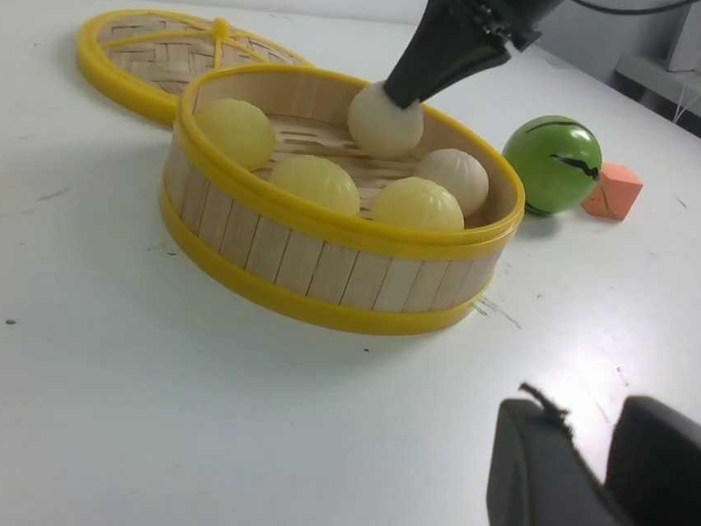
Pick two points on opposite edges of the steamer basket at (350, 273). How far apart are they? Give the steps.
Actual span ≈ 20.0 cm
Opposite edges: (172, 137), (495, 267)
Apparent span = √((495 - 172)² + (267 - 137)²) = 348 px
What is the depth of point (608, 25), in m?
1.243
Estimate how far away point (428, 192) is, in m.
0.427
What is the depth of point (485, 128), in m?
0.738
